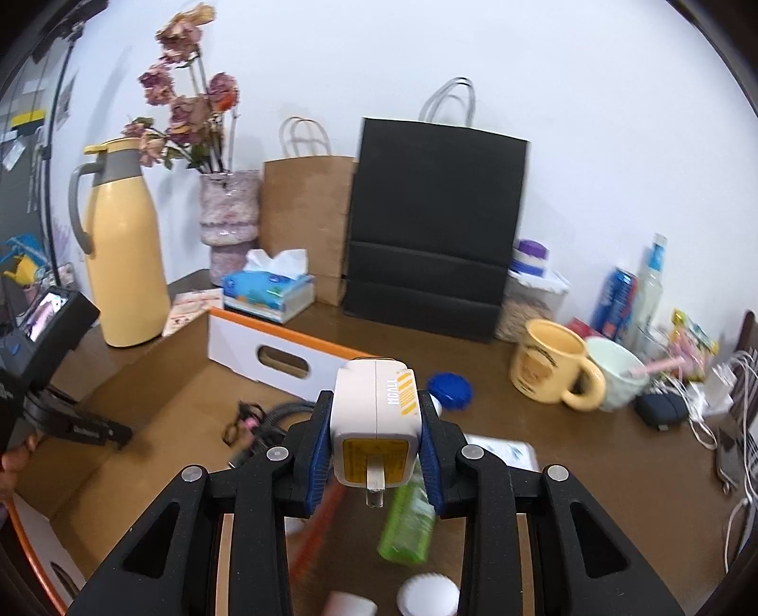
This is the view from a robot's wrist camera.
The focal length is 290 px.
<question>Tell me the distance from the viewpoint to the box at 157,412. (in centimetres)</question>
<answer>That's 23.8 centimetres.</answer>
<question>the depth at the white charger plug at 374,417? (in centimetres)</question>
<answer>9.6 centimetres, roughly.</answer>
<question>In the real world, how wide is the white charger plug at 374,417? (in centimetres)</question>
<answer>I'd say 3.1 centimetres.</answer>
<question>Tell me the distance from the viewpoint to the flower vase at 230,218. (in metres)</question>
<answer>It's about 0.479 metres away.</answer>
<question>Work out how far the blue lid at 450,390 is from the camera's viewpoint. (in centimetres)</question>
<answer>Maybe 31.1 centimetres.</answer>
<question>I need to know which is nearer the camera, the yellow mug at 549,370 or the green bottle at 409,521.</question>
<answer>The green bottle.</answer>
